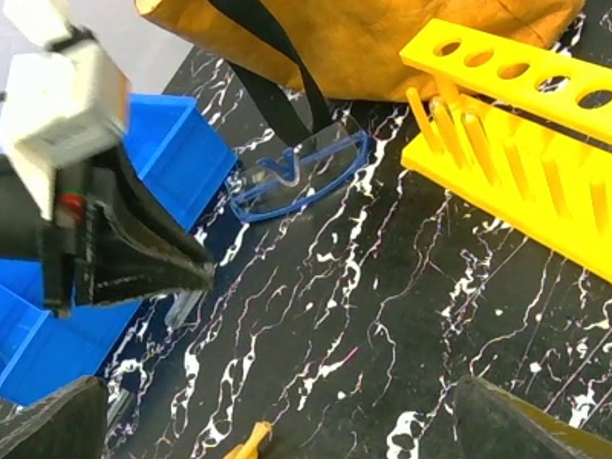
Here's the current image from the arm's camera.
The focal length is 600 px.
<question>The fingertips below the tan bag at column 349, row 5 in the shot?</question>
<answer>yes</answer>
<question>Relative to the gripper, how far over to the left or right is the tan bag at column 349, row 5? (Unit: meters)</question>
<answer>right: 0.053 m</answer>
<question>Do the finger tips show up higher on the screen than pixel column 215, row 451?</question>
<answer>yes</answer>
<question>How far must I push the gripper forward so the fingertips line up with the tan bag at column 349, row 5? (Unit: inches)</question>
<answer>approx. 16.7 in</answer>
